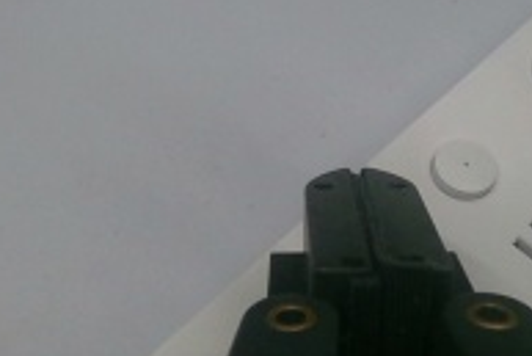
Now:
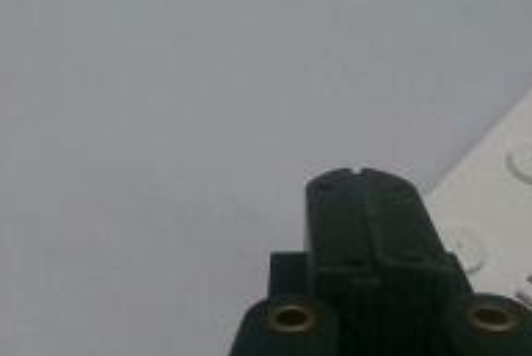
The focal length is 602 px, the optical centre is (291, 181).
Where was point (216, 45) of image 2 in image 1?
out of view
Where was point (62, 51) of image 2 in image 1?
out of view
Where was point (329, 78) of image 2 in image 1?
out of view
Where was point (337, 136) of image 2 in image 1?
[339, 40]
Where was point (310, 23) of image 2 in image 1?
out of view
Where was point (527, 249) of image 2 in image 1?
out of view
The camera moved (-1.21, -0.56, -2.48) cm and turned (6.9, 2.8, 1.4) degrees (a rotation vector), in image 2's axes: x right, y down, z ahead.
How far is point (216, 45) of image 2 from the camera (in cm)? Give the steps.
Same point in image 1: out of view, so can't triangulate
Depth by eye ≈ 25.4 cm
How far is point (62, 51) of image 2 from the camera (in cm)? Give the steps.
Same point in image 1: out of view, so can't triangulate
Depth by eye ≈ 24.8 cm
